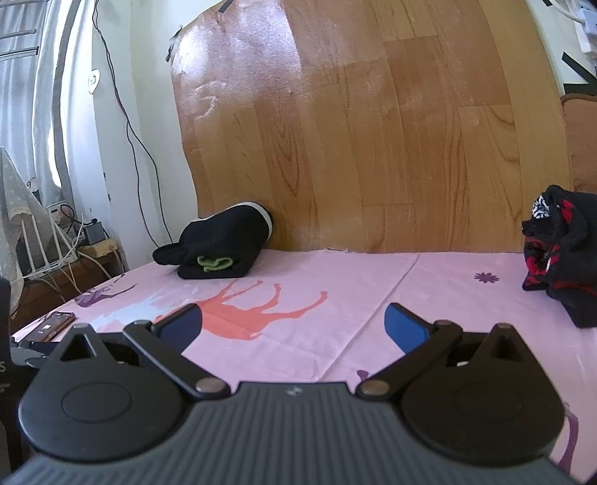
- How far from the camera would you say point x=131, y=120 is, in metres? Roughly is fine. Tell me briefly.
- The distance between the lens and point x=131, y=120 is 0.65 m.
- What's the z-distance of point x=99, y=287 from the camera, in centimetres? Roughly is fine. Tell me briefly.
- Point x=99, y=287 is at a depth of 45 cm.
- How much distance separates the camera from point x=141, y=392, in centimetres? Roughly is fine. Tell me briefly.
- The range from the camera to point x=141, y=392 is 5 cm.
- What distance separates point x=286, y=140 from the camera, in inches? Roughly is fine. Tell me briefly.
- Point x=286, y=140 sits 18 in from the camera.
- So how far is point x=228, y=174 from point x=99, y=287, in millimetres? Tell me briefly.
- Point x=99, y=287 lies at a distance from point x=228, y=174 of about 363 mm.
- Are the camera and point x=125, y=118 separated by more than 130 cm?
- nope
